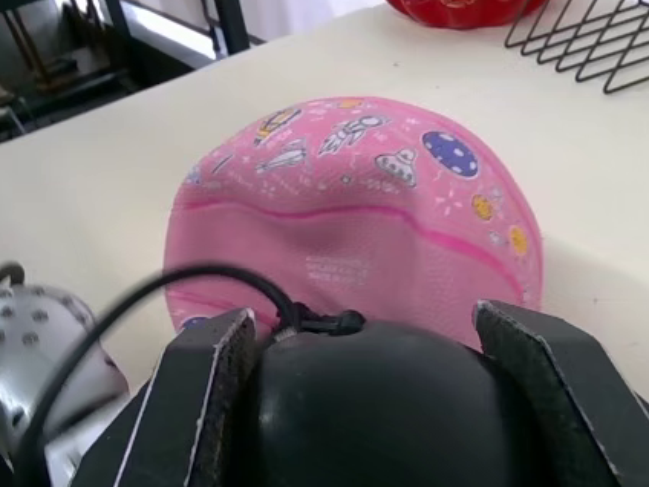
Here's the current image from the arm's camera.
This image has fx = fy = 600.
The z-distance from the camera to pixel (334, 111) is 9.7 in.
In this image, the depth of pixel (582, 57) is roughly 25.1 in.
Pixel (455, 302) appears at a camera distance of 8.7 in.
